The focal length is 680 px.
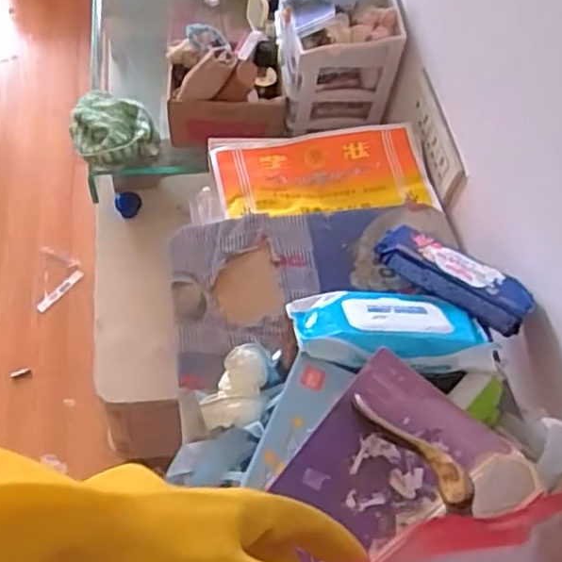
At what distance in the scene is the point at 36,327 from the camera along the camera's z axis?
145.1cm

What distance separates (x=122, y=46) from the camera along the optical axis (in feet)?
5.66

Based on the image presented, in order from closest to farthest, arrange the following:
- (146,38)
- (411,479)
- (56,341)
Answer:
(411,479) < (56,341) < (146,38)

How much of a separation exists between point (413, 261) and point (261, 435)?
9.39 inches

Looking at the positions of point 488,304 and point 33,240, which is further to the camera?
point 33,240

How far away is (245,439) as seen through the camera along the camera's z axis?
2.059ft

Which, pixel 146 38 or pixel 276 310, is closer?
pixel 276 310

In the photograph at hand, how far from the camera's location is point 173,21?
166.3cm

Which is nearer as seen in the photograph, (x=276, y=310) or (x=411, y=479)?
(x=411, y=479)

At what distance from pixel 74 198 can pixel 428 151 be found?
3.237ft

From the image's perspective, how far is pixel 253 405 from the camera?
2.037 ft

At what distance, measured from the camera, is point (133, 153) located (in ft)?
3.57

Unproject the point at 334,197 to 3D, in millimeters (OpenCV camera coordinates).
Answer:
(70, -111, 908)

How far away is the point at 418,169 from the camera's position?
36.79 inches

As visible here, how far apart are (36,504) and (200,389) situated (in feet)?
1.09

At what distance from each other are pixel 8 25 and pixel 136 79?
540 millimetres

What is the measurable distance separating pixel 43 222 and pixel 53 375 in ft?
1.31

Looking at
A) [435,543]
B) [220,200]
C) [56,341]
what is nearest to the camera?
[435,543]

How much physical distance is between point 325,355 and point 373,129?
0.42 meters

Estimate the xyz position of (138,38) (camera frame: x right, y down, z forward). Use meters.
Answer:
(-0.367, -0.626, 1.695)

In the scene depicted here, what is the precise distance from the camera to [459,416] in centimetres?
60.6

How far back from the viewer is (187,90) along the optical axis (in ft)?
3.41

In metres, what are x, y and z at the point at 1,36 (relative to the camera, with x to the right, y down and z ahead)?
(-0.854, -0.749, 1.975)
